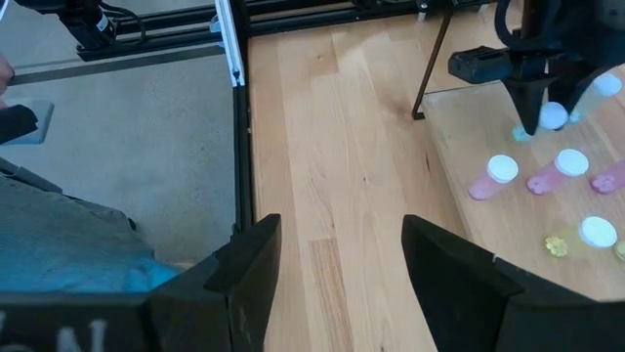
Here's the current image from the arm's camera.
Which horizontal way, in image terms, does the white cap near column 571, row 160 need to be moved to align with the gripper?
Left
gripper close to the small pale yellowish bottle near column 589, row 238: should it move right or left to line up?
Right
robot gripper, reach the small pale yellowish bottle: which vertical image direction?
Down
If the robot picked up the small pale yellowish bottle, which way would it have to carry it in the image to reach the white cap near column 571, row 160, down or up?
Up
